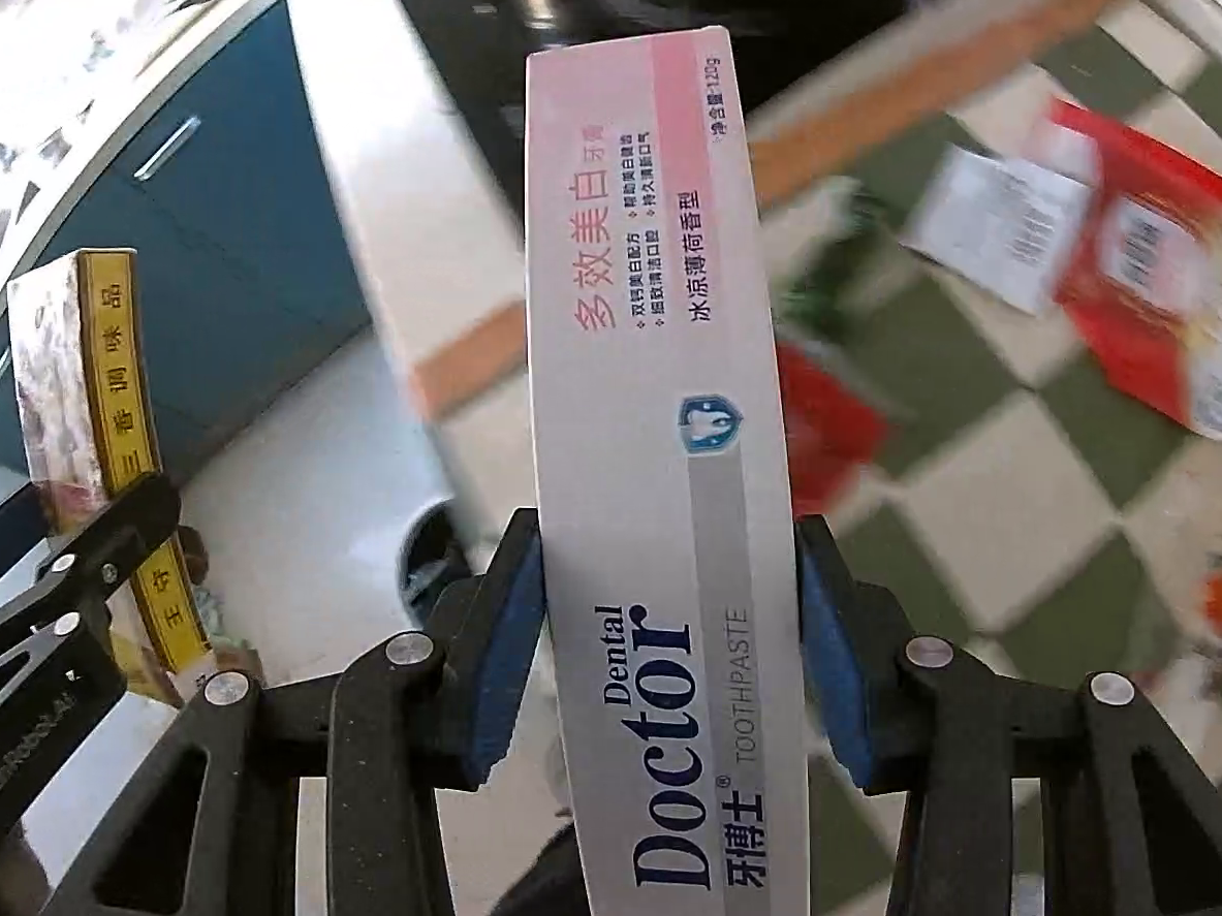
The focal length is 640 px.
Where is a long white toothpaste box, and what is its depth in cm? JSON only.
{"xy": [663, 491], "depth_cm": 10.3}
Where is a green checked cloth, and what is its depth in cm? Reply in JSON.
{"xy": [1035, 491], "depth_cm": 22.6}
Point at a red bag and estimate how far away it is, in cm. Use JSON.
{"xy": [1138, 274], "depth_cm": 24.3}
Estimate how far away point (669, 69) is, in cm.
11.8
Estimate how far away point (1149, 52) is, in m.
0.279
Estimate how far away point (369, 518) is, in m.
1.116
